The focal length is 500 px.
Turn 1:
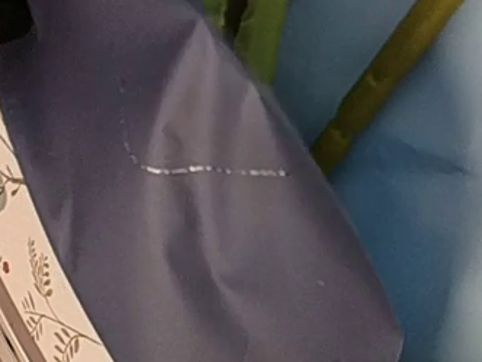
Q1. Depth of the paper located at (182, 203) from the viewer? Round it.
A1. 12 cm

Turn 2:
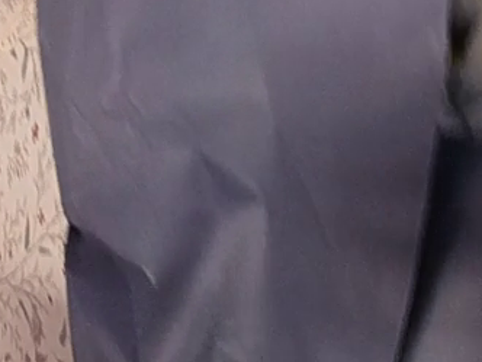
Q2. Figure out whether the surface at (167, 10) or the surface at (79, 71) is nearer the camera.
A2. The surface at (167, 10)

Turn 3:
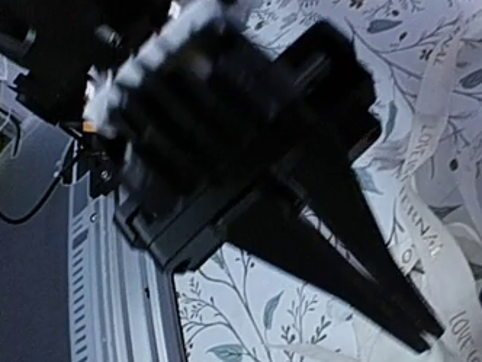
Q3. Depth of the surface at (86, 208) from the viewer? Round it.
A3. 54 cm

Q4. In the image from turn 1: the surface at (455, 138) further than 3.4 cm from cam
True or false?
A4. True

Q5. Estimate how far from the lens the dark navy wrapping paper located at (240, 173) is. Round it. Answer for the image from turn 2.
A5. 17 cm

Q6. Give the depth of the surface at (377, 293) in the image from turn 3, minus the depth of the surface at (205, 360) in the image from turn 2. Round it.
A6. -5 cm

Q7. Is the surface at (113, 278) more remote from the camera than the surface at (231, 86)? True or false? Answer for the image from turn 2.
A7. True

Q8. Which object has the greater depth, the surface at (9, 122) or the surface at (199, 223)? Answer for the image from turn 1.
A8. The surface at (9, 122)

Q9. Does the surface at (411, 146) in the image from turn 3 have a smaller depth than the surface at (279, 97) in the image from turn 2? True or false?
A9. False

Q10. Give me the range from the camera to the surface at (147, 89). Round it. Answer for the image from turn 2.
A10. 18 cm

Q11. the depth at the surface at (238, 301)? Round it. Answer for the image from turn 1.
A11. 11 cm

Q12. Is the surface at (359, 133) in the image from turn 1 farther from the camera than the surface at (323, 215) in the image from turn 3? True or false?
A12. False

